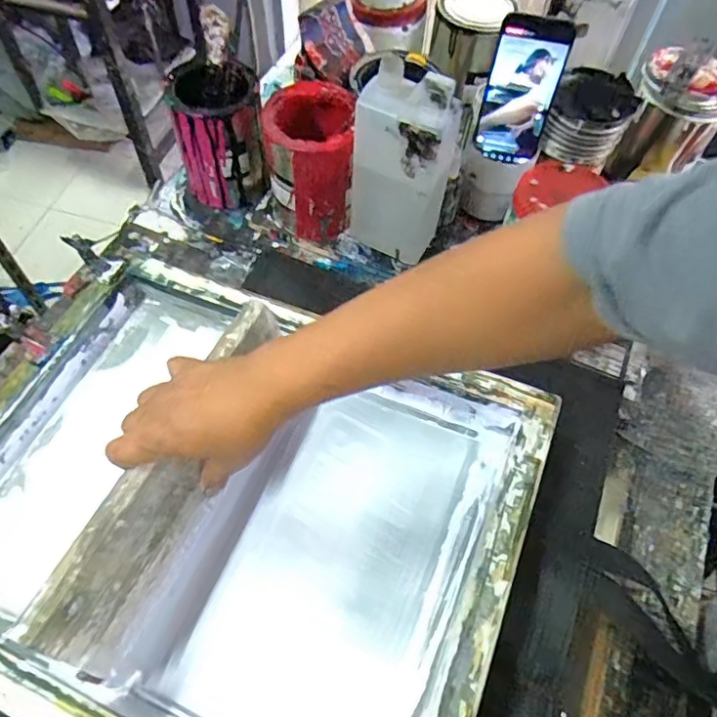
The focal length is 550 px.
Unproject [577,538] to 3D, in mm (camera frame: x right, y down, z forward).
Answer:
(201, 165, 500)

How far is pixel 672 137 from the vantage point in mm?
679

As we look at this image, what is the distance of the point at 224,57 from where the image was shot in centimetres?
64.8

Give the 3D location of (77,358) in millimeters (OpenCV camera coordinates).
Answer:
(-305, 1, 594)

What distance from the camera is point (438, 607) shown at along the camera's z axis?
465 mm

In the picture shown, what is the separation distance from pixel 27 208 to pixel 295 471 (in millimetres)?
1817

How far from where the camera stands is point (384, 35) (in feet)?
2.284

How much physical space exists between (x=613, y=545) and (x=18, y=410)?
1.930 feet

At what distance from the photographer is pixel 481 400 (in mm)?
527

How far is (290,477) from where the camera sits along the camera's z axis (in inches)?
20.63

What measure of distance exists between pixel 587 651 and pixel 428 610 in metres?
0.147

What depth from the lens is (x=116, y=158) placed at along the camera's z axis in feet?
6.655

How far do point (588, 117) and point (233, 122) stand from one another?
407 millimetres

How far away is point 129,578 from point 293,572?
142 millimetres

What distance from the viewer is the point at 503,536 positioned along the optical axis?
45.5cm

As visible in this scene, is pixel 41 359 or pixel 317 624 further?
pixel 41 359

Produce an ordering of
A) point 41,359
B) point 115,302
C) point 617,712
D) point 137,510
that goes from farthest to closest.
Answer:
point 115,302
point 41,359
point 617,712
point 137,510

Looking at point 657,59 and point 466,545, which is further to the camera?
point 657,59

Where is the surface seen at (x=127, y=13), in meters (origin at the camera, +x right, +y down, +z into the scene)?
(-0.673, -1.006, 1.591)

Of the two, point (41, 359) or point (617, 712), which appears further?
point (41, 359)

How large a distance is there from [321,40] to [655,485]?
2.036 ft

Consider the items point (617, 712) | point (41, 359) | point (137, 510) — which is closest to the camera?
point (137, 510)

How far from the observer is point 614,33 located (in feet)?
2.204
